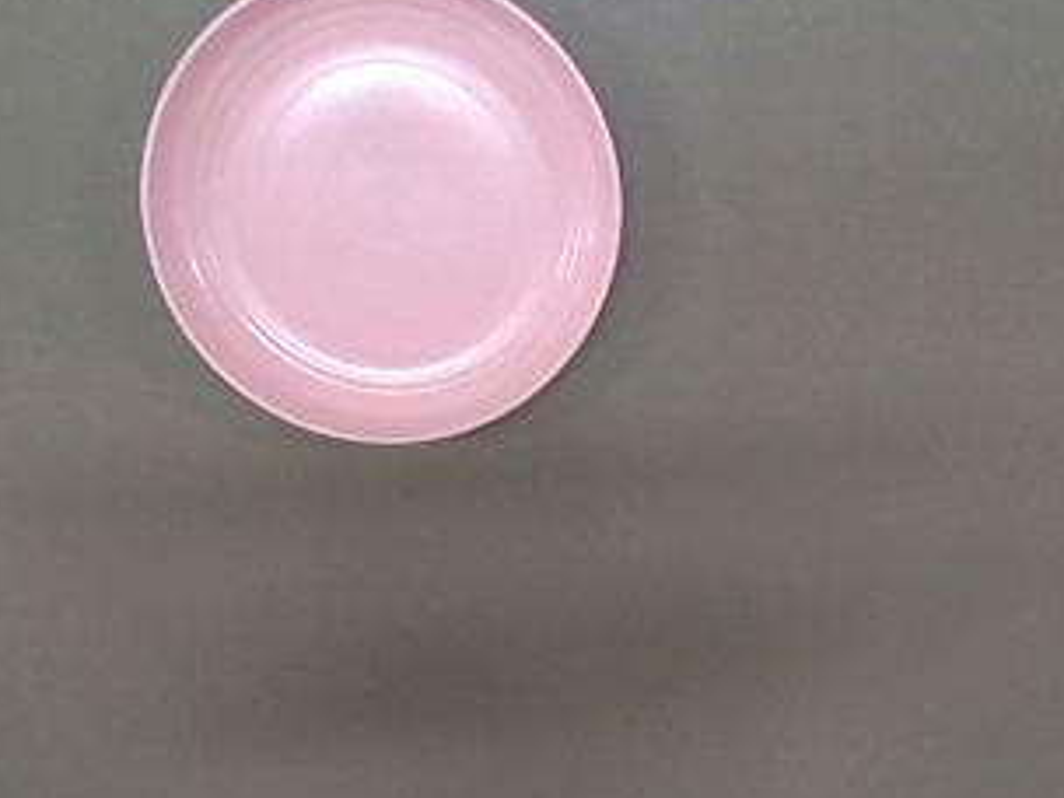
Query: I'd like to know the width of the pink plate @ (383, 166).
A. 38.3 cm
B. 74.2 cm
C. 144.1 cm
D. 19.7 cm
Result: D
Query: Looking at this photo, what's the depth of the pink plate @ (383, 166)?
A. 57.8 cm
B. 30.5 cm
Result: A
